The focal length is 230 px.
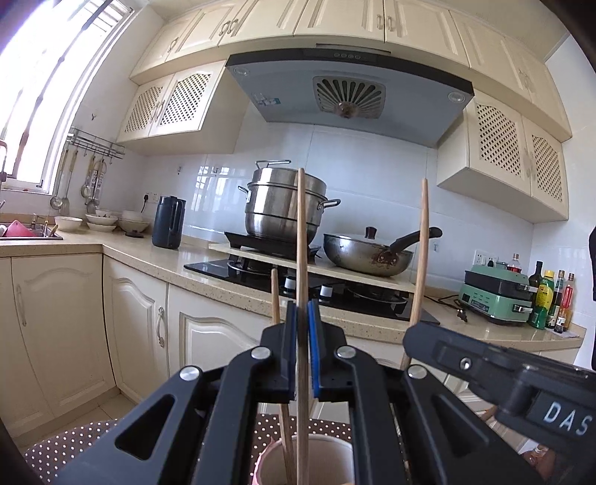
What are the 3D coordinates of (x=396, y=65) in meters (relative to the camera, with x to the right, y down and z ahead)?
(0.286, -0.544, 0.471)

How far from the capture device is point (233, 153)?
106.8cm

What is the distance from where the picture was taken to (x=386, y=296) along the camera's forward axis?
650 mm

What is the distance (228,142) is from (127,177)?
2.319ft

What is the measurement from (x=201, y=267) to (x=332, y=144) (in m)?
0.78

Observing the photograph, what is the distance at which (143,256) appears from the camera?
600 mm

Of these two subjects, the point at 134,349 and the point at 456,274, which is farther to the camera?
the point at 456,274

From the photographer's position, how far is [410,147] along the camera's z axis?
35.57 inches

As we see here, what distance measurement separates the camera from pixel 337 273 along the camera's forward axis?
0.58 m

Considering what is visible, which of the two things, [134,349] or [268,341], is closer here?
[268,341]

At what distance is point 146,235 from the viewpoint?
1035mm

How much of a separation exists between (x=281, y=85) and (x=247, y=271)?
27.22 inches

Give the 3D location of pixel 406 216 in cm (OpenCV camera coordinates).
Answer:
(46.6, -14.4, 92.1)

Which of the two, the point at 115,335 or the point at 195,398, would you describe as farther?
the point at 115,335

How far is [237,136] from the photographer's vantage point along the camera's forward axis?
1046 mm

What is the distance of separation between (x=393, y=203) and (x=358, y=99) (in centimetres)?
46.7

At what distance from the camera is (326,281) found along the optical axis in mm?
620

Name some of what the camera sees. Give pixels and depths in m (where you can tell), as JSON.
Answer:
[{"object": "pink cup", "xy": [266, 463]}, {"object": "wooden chopstick", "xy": [302, 239], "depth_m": 0.137}]
